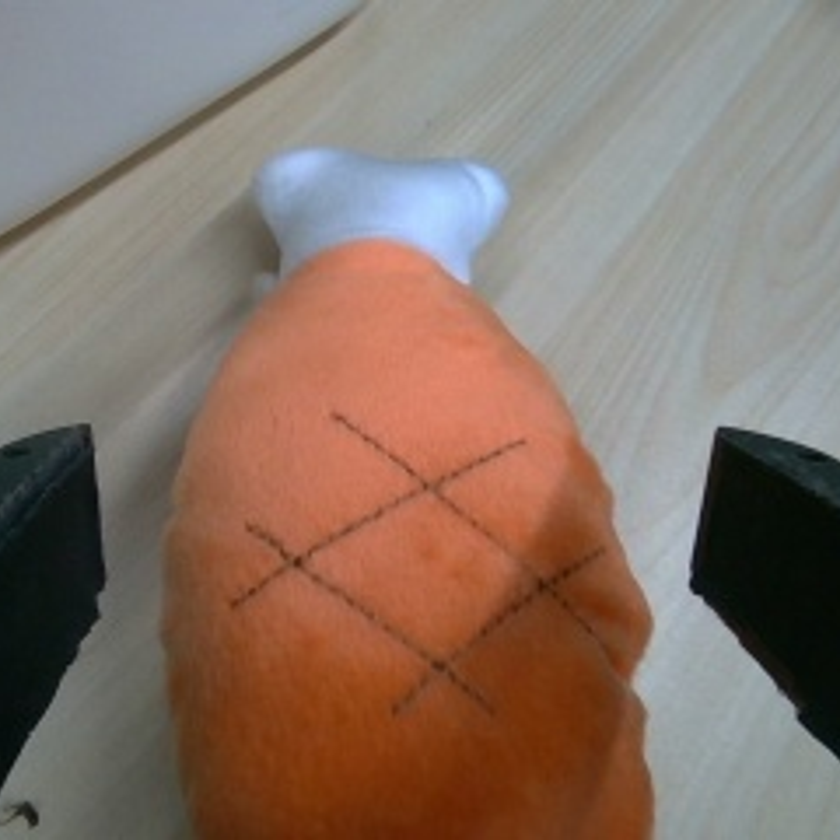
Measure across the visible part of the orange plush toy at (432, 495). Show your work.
Actual size ~ 6.7 cm
Edges: (176, 495), (607, 495)
Apparent size = 607 - 176 = 431 px
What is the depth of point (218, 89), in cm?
17.7
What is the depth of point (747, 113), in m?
0.210
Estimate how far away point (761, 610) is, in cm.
8.6
